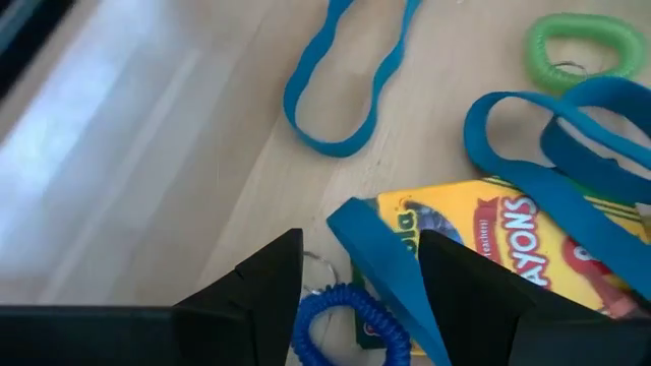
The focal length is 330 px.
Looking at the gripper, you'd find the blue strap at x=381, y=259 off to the right in this shot.
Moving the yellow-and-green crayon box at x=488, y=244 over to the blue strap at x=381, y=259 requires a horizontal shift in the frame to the left.
